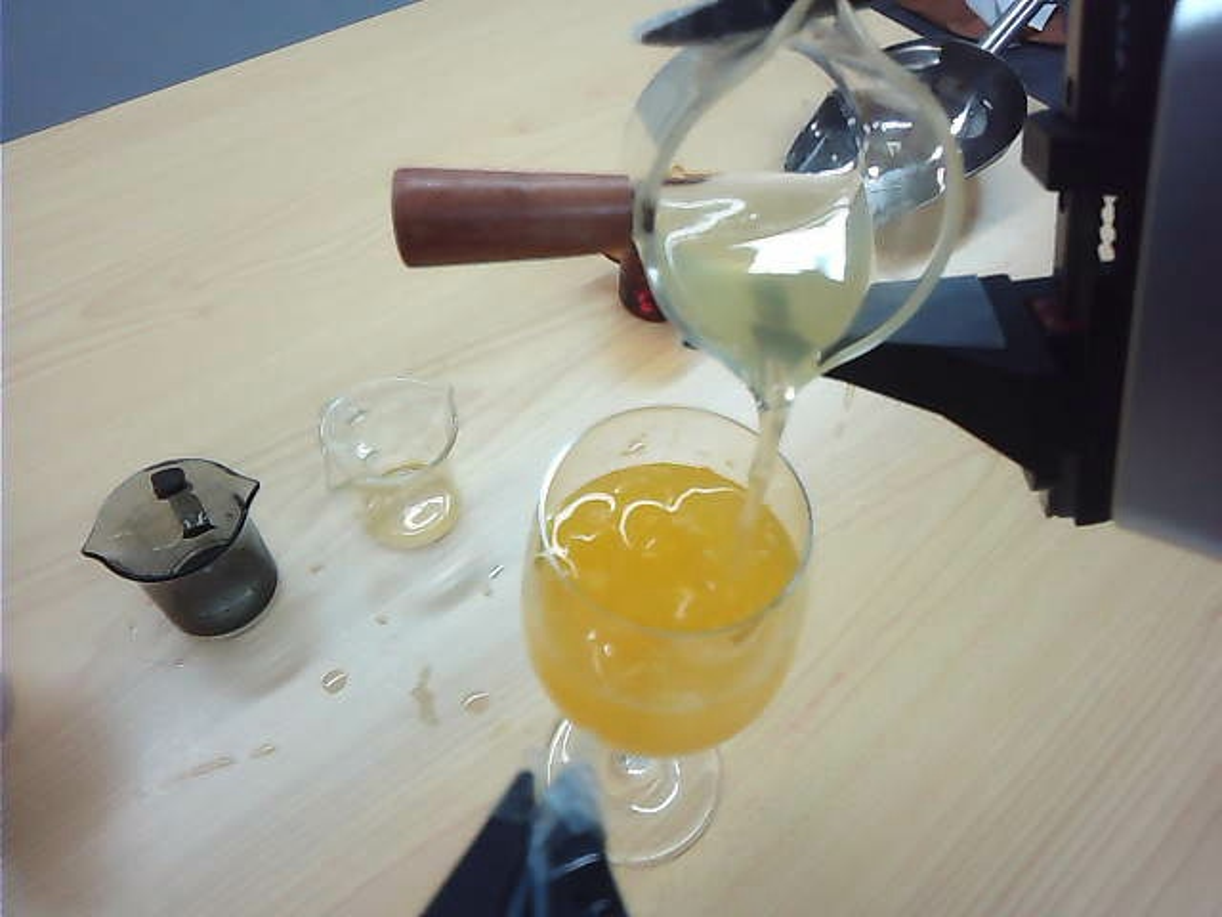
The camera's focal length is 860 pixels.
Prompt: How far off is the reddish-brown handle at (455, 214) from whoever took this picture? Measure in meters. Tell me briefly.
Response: 0.161 m from the camera.

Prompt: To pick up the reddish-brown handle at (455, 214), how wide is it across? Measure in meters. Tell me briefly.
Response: Around 0.016 m across.

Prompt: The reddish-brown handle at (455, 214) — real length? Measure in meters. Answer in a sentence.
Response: I'd put the reddish-brown handle at (455, 214) at 0.044 m.

